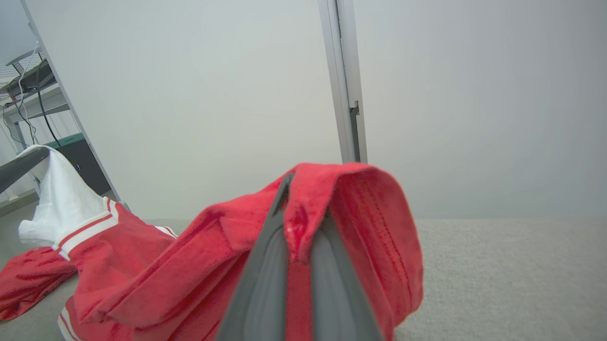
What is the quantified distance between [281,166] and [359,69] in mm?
325

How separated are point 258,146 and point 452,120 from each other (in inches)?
18.96

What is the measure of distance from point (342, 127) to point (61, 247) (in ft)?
1.704

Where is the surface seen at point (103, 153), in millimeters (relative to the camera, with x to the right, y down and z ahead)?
(-780, -53, 889)

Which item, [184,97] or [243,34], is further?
[184,97]

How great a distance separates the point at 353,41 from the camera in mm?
487

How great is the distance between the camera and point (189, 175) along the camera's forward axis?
0.792m

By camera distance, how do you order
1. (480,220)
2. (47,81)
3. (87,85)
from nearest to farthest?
1. (480,220)
2. (87,85)
3. (47,81)

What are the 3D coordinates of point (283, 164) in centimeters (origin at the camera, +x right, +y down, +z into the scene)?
(-5.1, -0.9, 66.0)

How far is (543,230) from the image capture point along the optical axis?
0.265 m

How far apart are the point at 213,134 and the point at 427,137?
0.576 meters

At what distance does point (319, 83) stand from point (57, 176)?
1.571 ft

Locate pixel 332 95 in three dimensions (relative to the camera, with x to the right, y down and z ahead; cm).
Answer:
(7.2, -16.9, 54.8)

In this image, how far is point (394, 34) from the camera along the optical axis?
18.01 inches

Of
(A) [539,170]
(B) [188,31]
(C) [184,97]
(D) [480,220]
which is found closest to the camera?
(D) [480,220]

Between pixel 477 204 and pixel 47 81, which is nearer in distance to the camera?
pixel 477 204

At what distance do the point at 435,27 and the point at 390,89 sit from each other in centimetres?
13.4

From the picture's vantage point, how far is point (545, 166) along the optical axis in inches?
18.28

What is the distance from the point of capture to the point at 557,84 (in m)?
0.405

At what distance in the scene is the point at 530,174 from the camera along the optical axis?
1.577 feet

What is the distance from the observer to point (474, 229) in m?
0.293

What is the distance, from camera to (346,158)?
599 mm

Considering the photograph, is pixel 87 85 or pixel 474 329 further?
pixel 87 85
